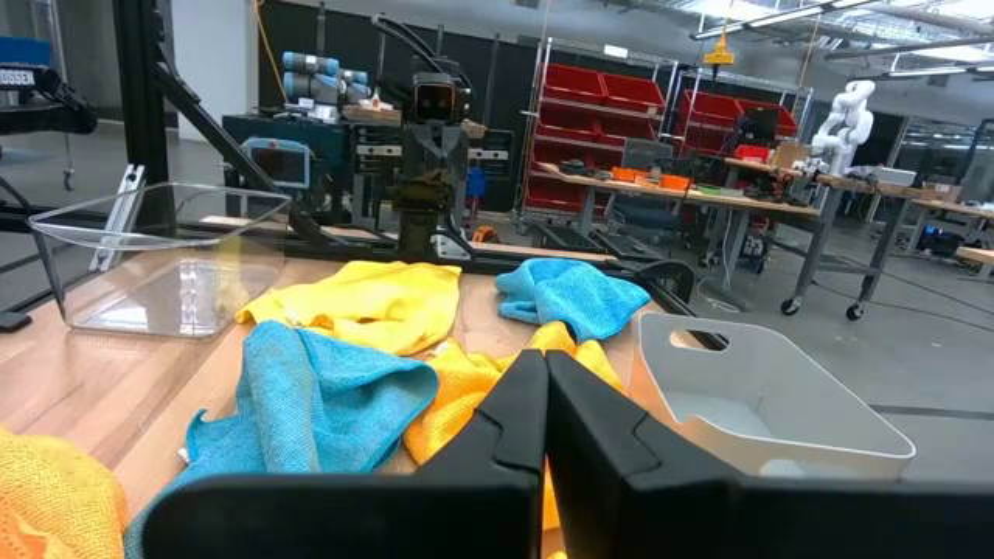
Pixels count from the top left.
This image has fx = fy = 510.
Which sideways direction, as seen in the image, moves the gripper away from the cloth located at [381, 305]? right
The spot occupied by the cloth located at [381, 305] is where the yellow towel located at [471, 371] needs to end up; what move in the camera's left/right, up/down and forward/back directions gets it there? left by 96 mm / up by 47 mm / forward by 111 mm
